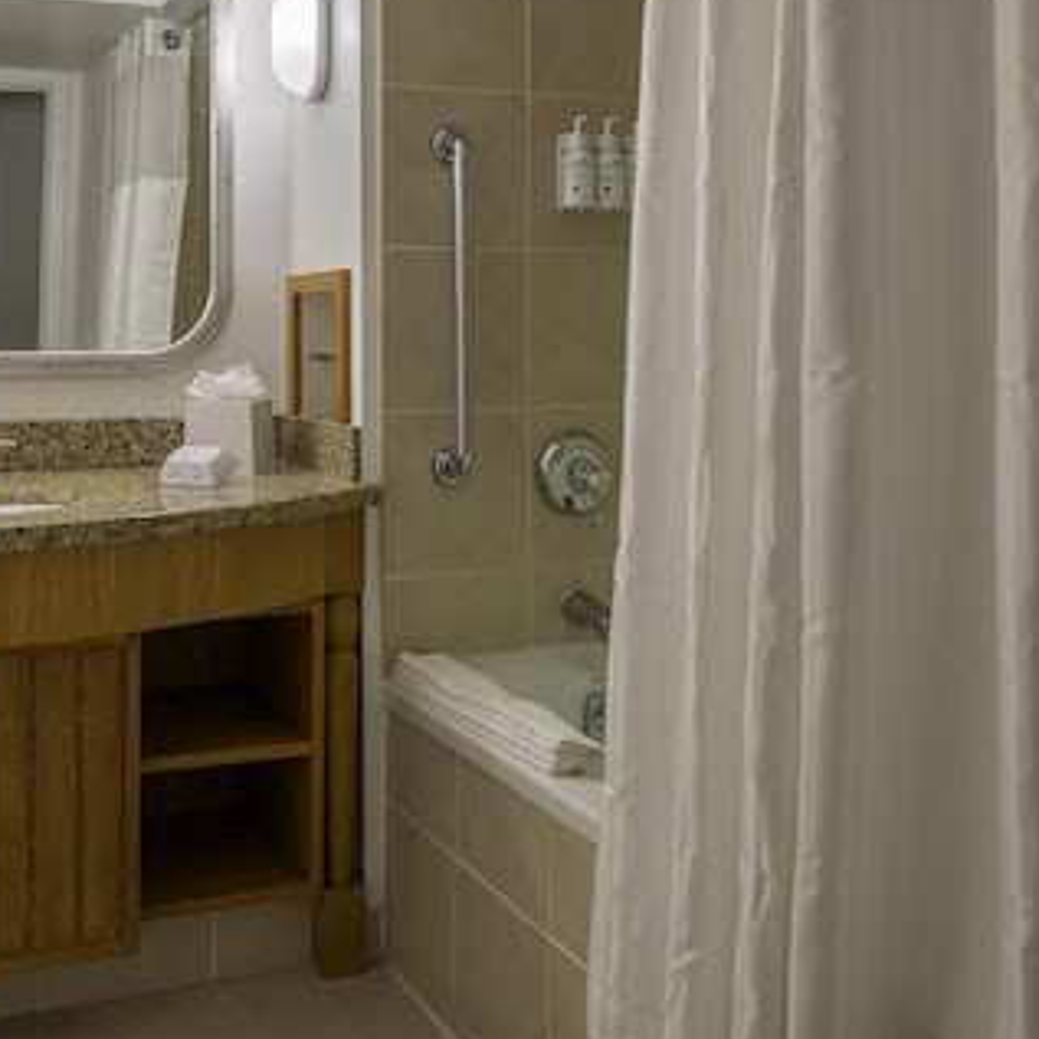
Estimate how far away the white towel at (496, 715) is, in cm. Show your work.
Endpoints: (395, 660), (599, 774)
Real size ≈ 39.4 cm
Size in pixels = sqrt((599 - 395)^2 + (774 - 660)^2) = 234 px
Focal length ≈ 1330 px
Depth = focal length * real size / size in pixels = 1330 * 39.4 / 234 = 223.9 cm
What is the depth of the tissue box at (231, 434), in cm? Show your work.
Endpoints: (183, 438), (274, 438)
Real size ≈ 18.3 cm
Size in pixels = 274 - 183 = 91 px
Depth = focal length * real size / size in pixels = 1330 * 18.3 / 91 = 267.5 cm
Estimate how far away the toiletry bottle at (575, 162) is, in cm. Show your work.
Endpoints: (575, 115), (575, 211)
Real size ≈ 19.0 cm
Size in pixels = 211 - 115 = 96 px
Depth = focal length * real size / size in pixels = 1330 * 19.0 / 96 = 263.2 cm
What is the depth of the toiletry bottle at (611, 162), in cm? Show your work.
Endpoints: (613, 114), (613, 210)
Real size ≈ 18.9 cm
Size in pixels = 210 - 114 = 96 px
Depth = focal length * real size / size in pixels = 1330 * 18.9 / 96 = 261.8 cm
